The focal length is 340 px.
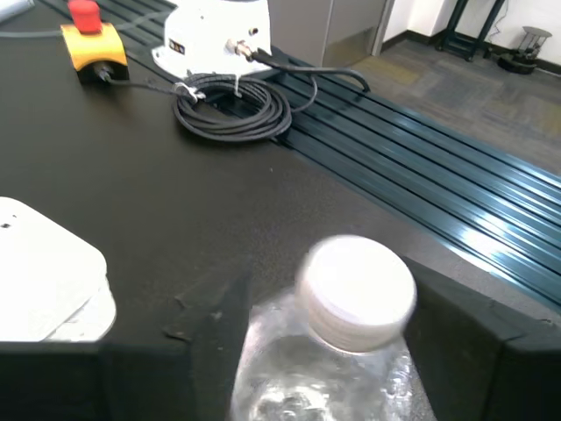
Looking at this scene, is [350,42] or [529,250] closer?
[529,250]

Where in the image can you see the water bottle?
(355, 333)

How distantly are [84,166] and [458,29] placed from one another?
3902 millimetres

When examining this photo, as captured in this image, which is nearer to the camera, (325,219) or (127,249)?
(127,249)

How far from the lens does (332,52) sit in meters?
2.438

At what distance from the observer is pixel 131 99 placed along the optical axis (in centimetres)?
49.4

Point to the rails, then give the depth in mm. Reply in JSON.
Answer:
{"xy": [456, 202], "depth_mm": 424}

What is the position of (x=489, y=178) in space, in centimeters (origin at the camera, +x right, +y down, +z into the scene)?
(27.5, -4.5, 46.6)

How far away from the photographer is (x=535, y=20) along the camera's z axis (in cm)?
299.3

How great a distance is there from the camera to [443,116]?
2335mm

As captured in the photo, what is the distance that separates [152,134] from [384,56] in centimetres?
300.6

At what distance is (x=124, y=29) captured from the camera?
0.672m

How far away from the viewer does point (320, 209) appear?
0.382 m

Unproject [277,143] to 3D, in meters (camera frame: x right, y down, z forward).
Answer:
(-0.016, -0.094, 0.476)

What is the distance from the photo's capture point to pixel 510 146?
216.7 cm

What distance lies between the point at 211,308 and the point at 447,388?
0.177ft

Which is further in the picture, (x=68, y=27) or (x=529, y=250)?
(x=68, y=27)

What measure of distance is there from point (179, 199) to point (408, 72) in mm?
2899

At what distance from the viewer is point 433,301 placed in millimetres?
78
